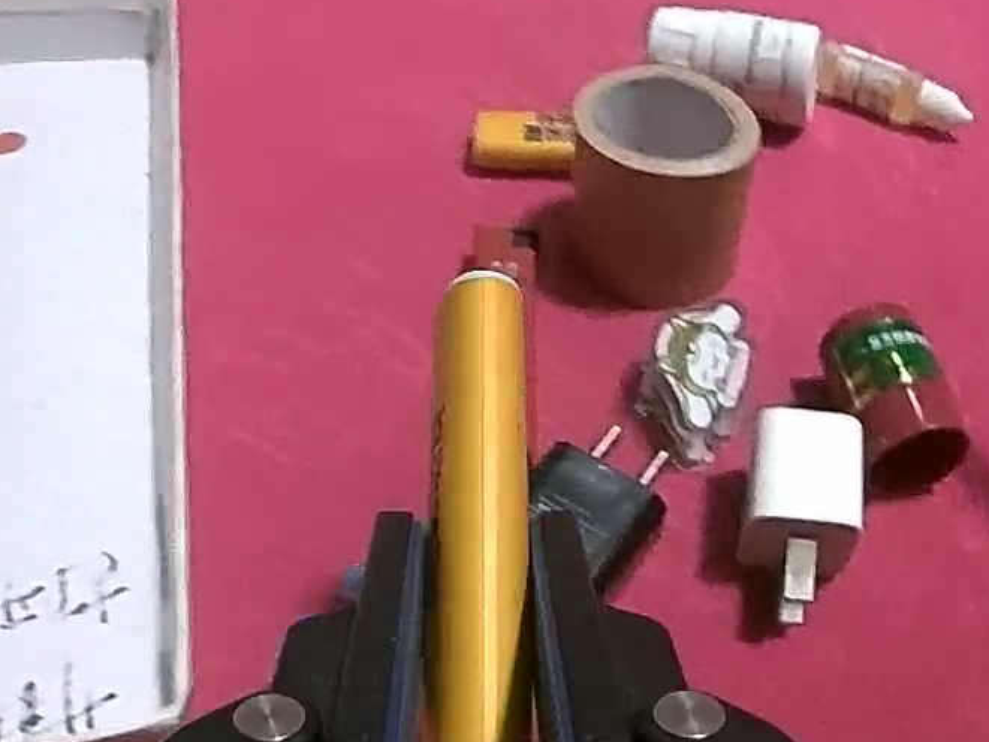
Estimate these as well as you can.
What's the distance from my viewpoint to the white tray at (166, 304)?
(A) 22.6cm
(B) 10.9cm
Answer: A
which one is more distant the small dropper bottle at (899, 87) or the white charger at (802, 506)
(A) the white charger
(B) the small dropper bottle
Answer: B
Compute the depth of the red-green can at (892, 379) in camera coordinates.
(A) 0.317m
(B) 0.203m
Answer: B
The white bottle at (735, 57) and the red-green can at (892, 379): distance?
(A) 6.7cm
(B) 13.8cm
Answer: B
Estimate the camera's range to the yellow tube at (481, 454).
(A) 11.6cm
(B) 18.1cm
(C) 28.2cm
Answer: A
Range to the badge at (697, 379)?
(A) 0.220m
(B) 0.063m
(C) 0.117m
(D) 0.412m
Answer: A
